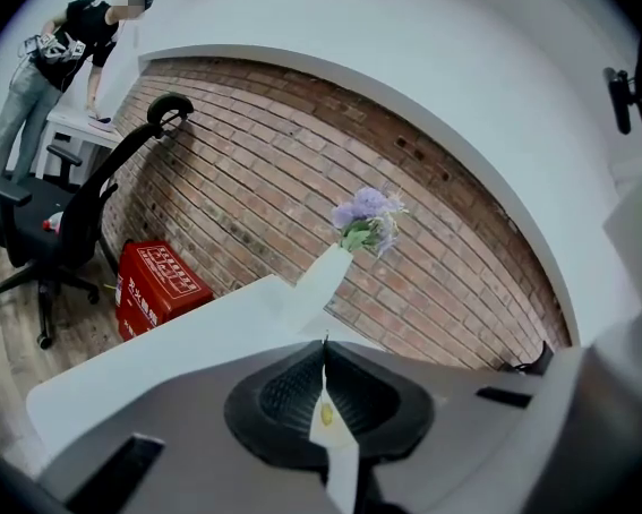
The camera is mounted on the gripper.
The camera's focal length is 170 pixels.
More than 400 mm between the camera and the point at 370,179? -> yes
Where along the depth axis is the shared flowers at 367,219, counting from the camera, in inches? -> 10.5 in
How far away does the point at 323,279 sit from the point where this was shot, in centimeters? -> 32.8 cm
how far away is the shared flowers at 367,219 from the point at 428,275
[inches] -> 16.2 in
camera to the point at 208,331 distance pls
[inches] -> 9.0 in
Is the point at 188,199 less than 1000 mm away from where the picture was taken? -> yes
